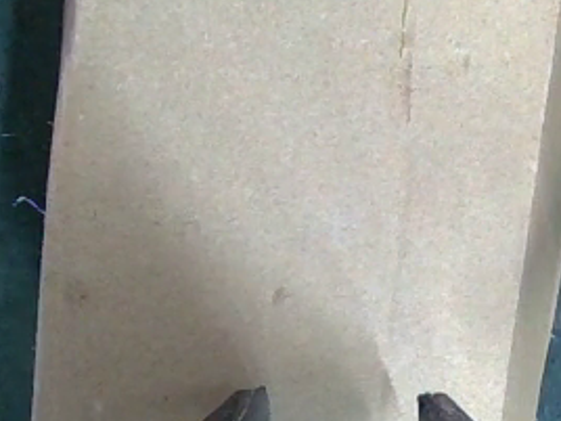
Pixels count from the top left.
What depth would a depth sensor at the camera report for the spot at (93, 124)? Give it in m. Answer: Maybe 0.137 meters.
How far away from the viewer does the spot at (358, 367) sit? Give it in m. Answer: 0.154 meters from the camera.
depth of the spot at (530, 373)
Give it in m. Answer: 0.177 meters, roughly.
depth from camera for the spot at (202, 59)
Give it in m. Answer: Somewhere near 0.142 meters.
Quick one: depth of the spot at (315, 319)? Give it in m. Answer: About 0.151 meters from the camera.
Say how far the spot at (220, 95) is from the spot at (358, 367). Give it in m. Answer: Close to 0.056 meters.
